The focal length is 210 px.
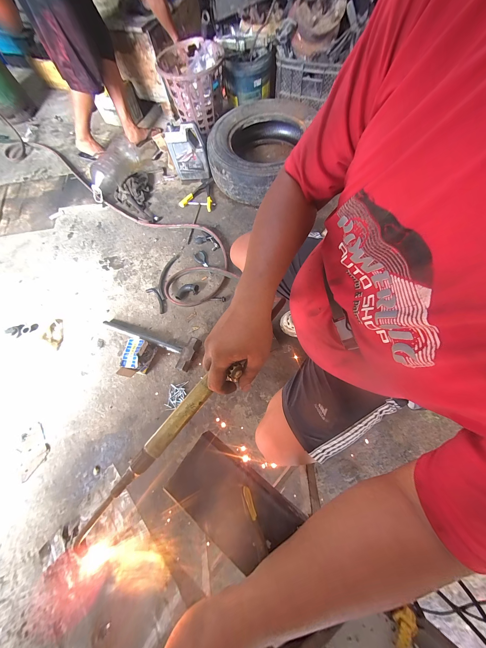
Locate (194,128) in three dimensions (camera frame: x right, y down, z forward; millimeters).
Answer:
(-252, -1007, 1072)

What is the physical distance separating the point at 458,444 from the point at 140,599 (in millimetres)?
438

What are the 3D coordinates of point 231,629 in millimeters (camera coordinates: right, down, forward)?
(-13, 324, 221)

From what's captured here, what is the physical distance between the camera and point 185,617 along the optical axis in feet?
0.765

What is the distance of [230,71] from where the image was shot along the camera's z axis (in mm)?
1212

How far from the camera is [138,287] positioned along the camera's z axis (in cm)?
104.6

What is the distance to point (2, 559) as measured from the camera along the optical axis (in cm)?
72.1

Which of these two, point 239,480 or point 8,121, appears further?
point 8,121

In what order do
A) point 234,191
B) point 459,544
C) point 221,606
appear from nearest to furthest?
point 459,544, point 221,606, point 234,191

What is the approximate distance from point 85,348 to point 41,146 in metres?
1.466

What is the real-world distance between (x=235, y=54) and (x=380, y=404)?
1927 millimetres

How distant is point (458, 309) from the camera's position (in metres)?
0.170

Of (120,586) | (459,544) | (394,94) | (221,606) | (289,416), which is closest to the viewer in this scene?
(394,94)

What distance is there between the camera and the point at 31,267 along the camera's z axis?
1109 mm

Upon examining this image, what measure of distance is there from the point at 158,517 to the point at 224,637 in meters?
0.661

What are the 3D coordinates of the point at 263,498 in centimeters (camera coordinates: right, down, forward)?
(3.1, 26.3, 31.3)

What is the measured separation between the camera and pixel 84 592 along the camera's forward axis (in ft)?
0.973

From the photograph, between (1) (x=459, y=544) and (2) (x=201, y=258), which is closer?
(1) (x=459, y=544)

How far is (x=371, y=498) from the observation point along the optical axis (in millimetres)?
260

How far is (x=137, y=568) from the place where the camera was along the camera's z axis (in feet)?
0.961

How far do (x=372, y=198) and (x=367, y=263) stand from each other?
6.8cm

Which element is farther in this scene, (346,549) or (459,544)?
(346,549)

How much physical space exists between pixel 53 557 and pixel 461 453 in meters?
0.591
